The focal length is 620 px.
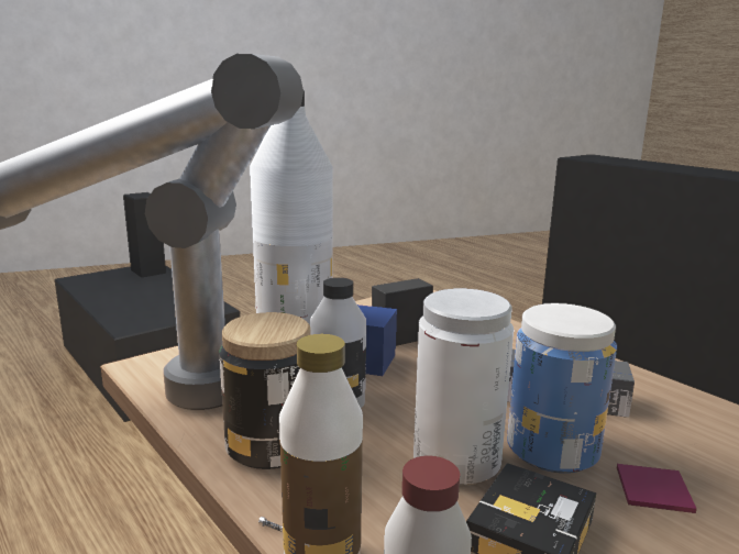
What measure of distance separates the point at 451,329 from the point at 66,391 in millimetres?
1808

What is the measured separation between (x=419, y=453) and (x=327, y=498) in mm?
156

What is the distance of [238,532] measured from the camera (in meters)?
0.478

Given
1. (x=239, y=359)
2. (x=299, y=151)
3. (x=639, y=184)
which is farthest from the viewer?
(x=639, y=184)

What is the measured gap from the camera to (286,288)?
2.195 ft

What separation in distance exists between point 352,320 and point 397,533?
29.9cm

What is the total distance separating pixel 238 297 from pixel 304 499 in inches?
97.14

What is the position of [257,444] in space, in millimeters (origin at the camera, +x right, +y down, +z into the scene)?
(-94, 142, 528)

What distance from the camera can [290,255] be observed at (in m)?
0.658

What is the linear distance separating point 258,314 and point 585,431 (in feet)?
0.987

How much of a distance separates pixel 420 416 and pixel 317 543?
0.152m

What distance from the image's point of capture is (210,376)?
0.631 metres

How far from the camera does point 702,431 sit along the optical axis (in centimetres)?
61.1

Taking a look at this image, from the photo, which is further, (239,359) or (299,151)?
(299,151)

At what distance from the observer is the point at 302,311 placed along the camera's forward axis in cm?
68.0

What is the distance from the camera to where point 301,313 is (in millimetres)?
680

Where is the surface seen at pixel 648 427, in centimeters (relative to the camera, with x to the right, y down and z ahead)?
(27.7, 14.9, 61.7)

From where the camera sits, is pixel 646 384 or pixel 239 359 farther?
pixel 646 384

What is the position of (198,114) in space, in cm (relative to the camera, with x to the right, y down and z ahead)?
(-14.9, -14.1, 54.5)

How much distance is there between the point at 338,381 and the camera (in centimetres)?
38.8

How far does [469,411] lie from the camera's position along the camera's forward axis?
496 millimetres

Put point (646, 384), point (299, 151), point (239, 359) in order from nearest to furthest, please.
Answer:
point (239, 359), point (299, 151), point (646, 384)
